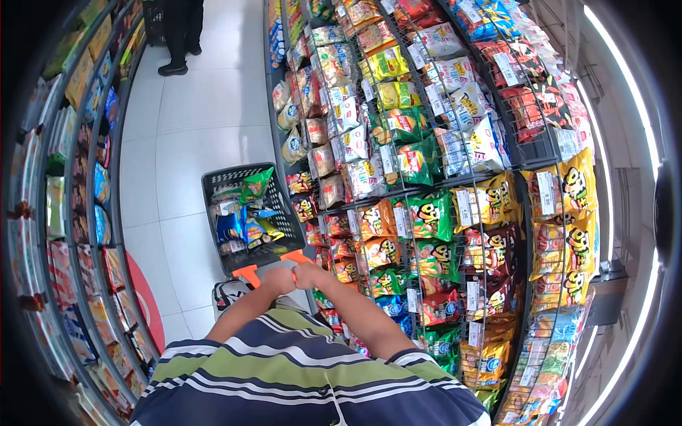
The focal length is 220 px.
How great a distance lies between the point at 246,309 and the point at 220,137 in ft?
4.430

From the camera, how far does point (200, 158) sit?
1211mm

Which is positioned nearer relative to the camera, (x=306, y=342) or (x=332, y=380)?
(x=332, y=380)

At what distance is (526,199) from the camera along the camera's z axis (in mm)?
426

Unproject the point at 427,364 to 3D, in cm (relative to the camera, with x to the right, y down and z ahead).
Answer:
(14.1, 24.2, 27.1)

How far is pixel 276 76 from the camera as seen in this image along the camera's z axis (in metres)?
1.503

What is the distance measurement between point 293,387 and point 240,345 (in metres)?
0.112

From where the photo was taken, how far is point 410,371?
252mm

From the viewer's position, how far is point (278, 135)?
1.466m

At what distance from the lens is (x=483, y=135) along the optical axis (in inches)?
19.50

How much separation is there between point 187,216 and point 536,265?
5.572 ft

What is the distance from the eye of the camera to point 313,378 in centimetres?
22.4

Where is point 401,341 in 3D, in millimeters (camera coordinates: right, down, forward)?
(111, 232, 339)

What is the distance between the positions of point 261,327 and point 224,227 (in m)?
0.708

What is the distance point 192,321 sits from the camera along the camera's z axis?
1067 millimetres

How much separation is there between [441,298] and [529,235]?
488 mm

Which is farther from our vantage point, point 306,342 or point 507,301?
point 507,301

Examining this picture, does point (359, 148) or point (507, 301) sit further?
point (359, 148)

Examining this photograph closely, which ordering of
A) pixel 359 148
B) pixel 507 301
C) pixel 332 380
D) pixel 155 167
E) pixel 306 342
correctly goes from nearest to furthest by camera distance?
pixel 332 380 → pixel 306 342 → pixel 507 301 → pixel 359 148 → pixel 155 167

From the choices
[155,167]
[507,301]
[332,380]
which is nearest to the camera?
[332,380]

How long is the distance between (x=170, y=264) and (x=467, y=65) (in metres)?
1.837

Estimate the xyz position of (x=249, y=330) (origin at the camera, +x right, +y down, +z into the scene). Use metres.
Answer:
(-0.161, 0.206, 0.325)

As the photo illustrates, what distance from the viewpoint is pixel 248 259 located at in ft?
2.981
